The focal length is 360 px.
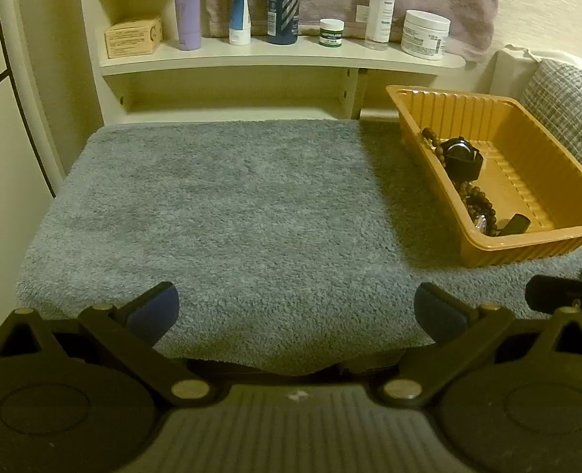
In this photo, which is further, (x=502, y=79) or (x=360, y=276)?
(x=502, y=79)

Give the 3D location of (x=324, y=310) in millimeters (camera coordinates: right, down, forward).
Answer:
(25, 56, 271)

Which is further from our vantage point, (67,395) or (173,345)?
(173,345)

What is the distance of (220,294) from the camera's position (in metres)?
0.276

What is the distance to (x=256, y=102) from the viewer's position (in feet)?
1.646

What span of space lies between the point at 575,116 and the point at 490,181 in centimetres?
16.0

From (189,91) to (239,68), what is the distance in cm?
8.3

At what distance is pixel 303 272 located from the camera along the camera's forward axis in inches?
11.59

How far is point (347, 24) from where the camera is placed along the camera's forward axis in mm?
430

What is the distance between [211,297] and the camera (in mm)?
273

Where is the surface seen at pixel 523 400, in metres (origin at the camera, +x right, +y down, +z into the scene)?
(0.042, 0.031, 0.051)

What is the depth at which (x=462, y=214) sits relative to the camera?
260 millimetres

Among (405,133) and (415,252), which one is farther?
(405,133)

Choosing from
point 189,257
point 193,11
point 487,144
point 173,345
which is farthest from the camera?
point 487,144

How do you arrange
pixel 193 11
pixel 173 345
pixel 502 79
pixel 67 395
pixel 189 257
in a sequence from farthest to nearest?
pixel 502 79 → pixel 193 11 → pixel 189 257 → pixel 173 345 → pixel 67 395

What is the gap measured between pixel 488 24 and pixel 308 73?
295 mm

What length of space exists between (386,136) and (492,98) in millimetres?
170

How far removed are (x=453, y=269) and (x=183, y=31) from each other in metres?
0.398

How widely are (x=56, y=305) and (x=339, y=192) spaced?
0.287m

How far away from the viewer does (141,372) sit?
0.065 metres

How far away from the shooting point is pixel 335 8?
1.356 ft

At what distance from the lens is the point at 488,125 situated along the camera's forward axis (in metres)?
0.439

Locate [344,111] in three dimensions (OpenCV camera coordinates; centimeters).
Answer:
(7.5, -17.5, 48.7)
